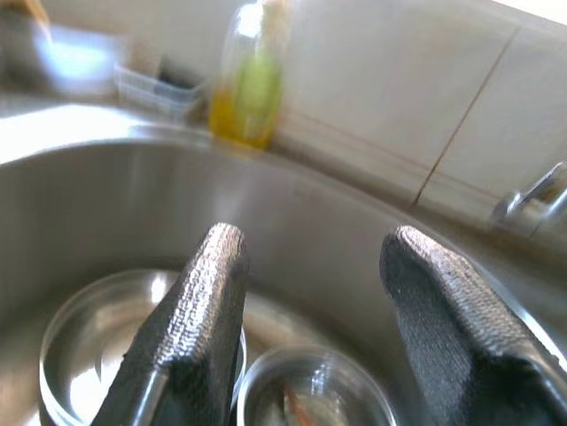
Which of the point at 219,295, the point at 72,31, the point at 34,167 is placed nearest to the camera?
the point at 219,295

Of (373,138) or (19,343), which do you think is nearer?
(19,343)

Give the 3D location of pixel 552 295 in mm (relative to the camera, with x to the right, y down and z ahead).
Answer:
(264, 86, 352)

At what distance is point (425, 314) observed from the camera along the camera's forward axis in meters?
0.08

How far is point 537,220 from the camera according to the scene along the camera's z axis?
0.28 m

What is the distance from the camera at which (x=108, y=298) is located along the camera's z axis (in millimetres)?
389

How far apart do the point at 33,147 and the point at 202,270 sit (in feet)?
0.89

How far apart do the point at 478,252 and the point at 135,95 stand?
0.39 metres

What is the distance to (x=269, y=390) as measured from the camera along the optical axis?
0.36 metres

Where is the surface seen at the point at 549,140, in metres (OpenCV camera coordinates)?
(0.268, -0.068, 0.361)

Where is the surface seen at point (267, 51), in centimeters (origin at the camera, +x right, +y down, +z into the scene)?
(-1.4, -14.4, 33.2)

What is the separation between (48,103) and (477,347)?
375 millimetres

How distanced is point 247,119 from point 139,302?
23.5 centimetres

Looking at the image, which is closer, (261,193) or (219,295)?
(219,295)

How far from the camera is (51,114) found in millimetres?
308

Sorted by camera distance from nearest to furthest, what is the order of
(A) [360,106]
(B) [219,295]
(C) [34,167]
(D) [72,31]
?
(B) [219,295] < (C) [34,167] < (D) [72,31] < (A) [360,106]

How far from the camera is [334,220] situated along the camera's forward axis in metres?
0.39

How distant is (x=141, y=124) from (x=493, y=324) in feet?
1.15

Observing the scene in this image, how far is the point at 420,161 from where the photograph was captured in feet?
1.32

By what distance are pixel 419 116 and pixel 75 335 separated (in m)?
0.41

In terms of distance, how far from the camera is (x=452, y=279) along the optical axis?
7.2cm

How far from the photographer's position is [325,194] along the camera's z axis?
382 mm
